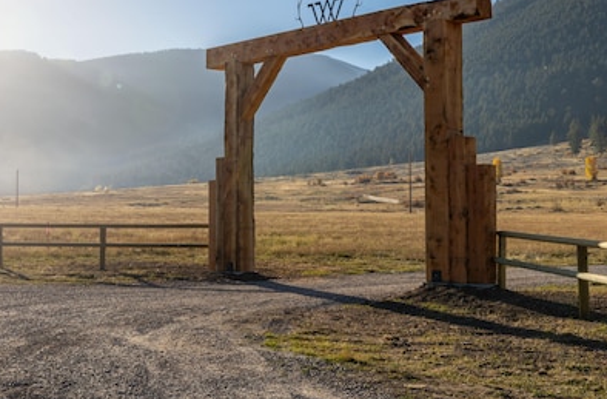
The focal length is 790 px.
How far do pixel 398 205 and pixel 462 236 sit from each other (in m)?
59.6

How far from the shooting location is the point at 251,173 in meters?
17.8

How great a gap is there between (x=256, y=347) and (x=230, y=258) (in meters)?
8.71

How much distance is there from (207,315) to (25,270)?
30.1 feet

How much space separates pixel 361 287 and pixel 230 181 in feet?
13.3

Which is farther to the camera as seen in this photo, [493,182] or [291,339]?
[493,182]

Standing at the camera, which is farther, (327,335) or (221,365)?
(327,335)

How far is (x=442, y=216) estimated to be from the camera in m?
13.4

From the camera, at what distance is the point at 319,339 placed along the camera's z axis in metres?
9.91

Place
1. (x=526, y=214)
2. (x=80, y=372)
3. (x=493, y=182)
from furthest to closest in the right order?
1. (x=526, y=214)
2. (x=493, y=182)
3. (x=80, y=372)

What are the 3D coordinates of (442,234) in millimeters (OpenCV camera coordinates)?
(2384, 604, 13423)

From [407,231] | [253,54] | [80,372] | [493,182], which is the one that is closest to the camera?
[80,372]

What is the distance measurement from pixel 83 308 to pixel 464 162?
664 centimetres

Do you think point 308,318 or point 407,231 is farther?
point 407,231

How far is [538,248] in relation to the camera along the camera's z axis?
26830 millimetres

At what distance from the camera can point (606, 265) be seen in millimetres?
21437

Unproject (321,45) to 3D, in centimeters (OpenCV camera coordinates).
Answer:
(36, -312, 1583)

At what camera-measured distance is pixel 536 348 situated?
925 cm

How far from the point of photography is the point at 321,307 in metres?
12.7

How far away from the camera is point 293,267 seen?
20.0m

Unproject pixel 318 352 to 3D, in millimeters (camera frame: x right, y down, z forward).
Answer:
(169, 1745, 9056)

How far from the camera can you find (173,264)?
2014 centimetres

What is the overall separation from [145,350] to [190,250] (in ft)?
58.7
